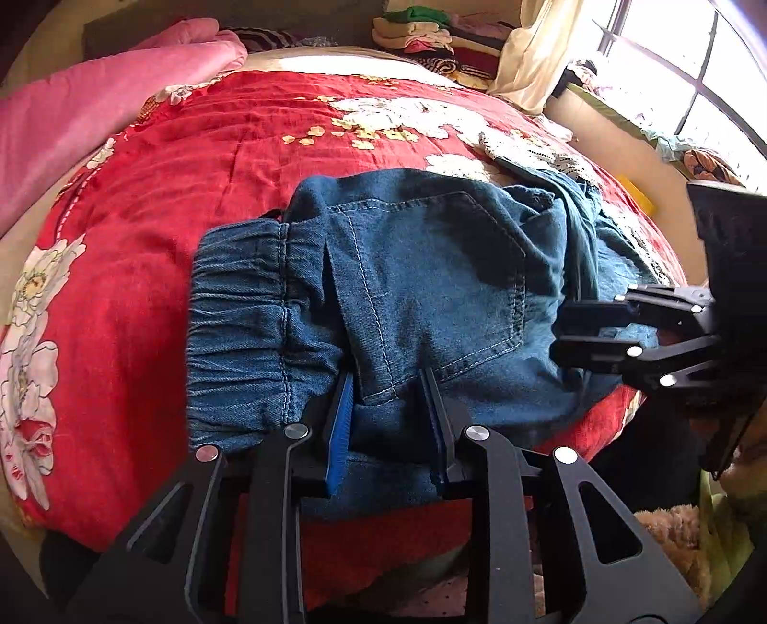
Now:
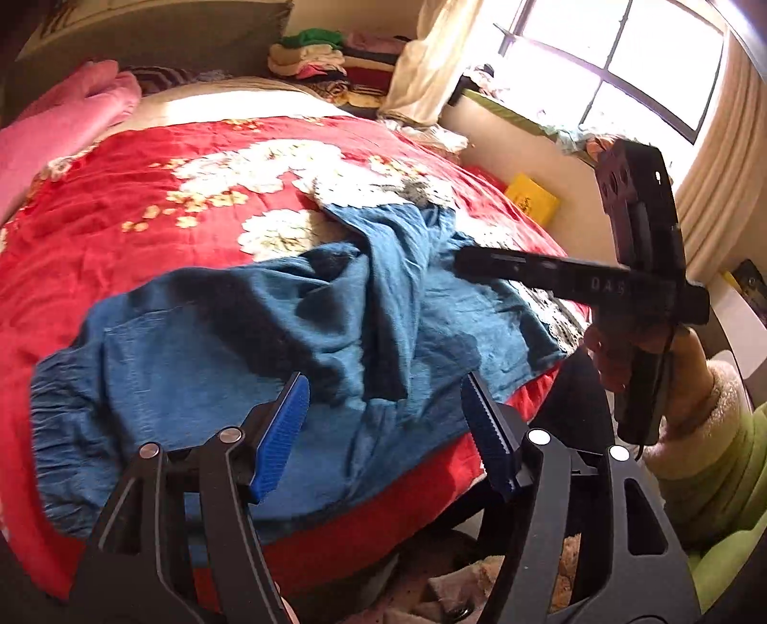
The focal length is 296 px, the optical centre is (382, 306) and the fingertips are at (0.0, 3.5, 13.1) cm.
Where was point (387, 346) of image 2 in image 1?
[582, 282]
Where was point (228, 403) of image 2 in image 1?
[465, 311]
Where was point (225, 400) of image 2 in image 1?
[461, 307]
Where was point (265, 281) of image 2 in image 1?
[499, 197]
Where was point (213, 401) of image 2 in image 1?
[451, 307]
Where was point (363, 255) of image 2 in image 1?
[559, 198]
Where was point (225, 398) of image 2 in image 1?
[461, 305]
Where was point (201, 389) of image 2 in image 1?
[439, 293]
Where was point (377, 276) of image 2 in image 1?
[573, 219]
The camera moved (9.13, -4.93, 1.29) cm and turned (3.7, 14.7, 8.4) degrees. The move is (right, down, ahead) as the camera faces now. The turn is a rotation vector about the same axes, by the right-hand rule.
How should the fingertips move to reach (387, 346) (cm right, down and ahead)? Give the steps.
Same point in image 1: (582, 282)
Lens distortion: too large to triangulate
Depth ~ 19.7 cm
Right of the camera = (x - centre x) * depth / focal length = (387 - 382) * 19.7 / 296 = 0.3 cm
Down from the camera = (y - centre y) * depth / focal length = (346 - 306) * 19.7 / 296 = 2.7 cm
From the fingertips = (right, down, depth) - fingertips = (0.3, 2.7, 19.7) - (0.0, 3.5, 13.1) = (0.3, -0.8, 6.6) cm
Between the fingers? no
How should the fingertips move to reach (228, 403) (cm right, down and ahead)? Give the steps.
Same point in image 1: (465, 311)
Lens distortion: too large to triangulate
Depth ~ 14.1 cm
Right of the camera ~ -8.5 cm
Down from the camera ~ 5.4 cm
From the fingertips = (right, down, depth) - fingertips = (-8.5, 5.4, 14.1) - (0.0, 3.5, 13.1) = (-8.5, 1.9, 1.0) cm
Between the fingers? no
